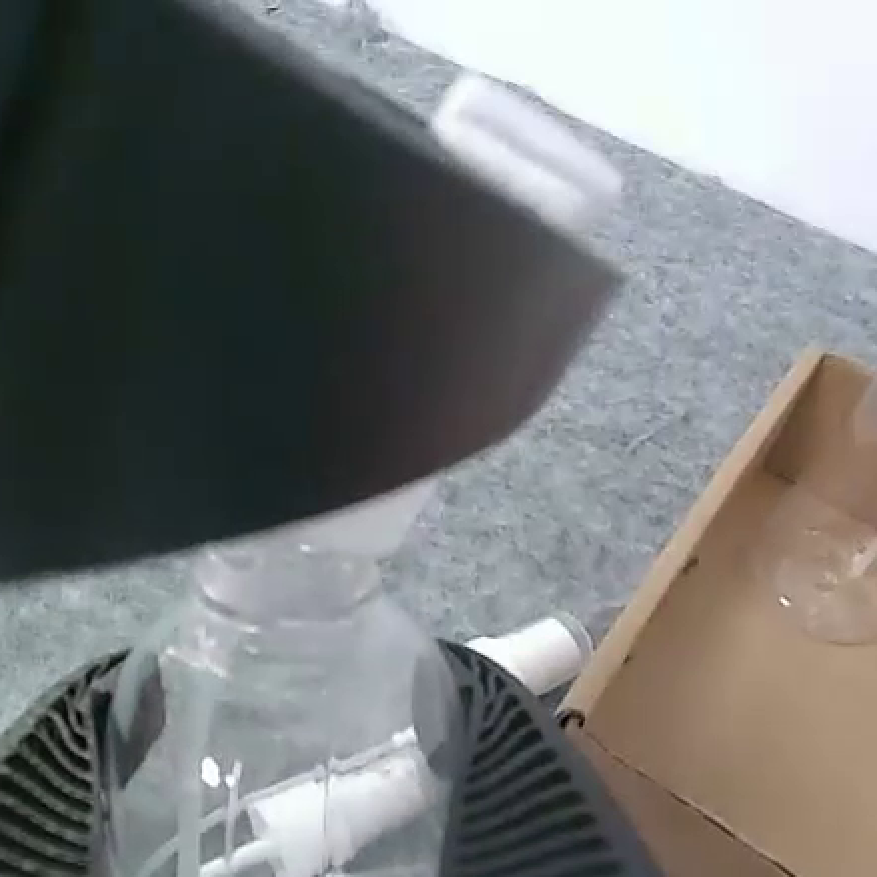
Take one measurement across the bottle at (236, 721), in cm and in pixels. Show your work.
Physical size ≈ 4.1 cm
Edge pixels: (110, 721), (456, 721)
Apparent size = 456 − 110 = 346 px
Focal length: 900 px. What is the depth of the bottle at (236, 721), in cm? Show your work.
Depth = focal length × physical size / apparent size = 900 × 4.1 / 346 = 10.7 cm
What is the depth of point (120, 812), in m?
0.103
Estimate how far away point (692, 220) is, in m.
0.432
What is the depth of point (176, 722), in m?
0.107
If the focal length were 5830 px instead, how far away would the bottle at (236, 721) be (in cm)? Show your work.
Depth = focal length × physical size / apparent size = 5830 × 4.1 / 346 = 69.1 cm
